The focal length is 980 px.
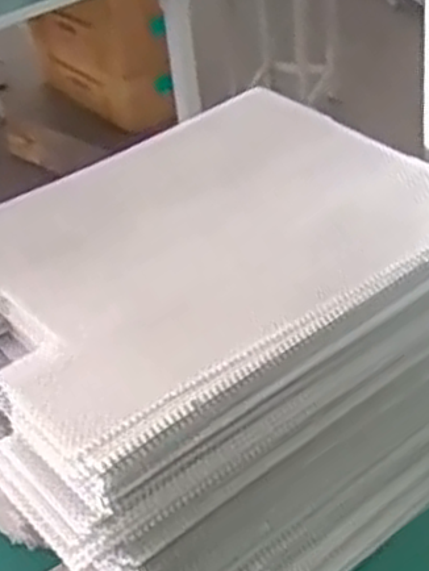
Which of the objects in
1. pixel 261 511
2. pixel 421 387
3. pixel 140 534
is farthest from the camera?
pixel 421 387

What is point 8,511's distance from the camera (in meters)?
0.69

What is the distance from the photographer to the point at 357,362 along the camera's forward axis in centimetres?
58.3

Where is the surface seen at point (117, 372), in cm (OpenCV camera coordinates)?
(-5.9, 5.3, 59.7)

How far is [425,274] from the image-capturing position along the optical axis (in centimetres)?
60.3

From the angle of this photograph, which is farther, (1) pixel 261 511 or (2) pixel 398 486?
(2) pixel 398 486

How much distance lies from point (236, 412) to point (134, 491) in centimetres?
7.0

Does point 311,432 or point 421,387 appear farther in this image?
point 421,387

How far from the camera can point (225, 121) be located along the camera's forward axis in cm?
74.2

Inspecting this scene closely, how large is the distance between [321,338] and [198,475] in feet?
0.34

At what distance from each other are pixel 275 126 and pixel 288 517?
291 millimetres

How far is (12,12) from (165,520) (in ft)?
4.49

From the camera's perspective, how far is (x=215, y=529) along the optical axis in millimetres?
550

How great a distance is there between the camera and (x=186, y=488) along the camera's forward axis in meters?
0.53

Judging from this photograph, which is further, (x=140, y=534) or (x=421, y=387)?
(x=421, y=387)

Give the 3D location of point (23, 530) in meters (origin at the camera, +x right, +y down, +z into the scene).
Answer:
(-0.133, 0.170, 0.690)

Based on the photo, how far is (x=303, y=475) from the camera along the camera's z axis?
1.931ft

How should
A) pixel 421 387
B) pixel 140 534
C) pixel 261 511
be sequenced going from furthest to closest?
1. pixel 421 387
2. pixel 261 511
3. pixel 140 534

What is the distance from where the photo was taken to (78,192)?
69.7 cm

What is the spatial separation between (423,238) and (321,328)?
0.340 ft

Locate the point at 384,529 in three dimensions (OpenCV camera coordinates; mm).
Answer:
(114, 162, 664)

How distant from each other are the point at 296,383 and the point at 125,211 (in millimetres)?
207

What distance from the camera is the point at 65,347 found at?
22.48 inches
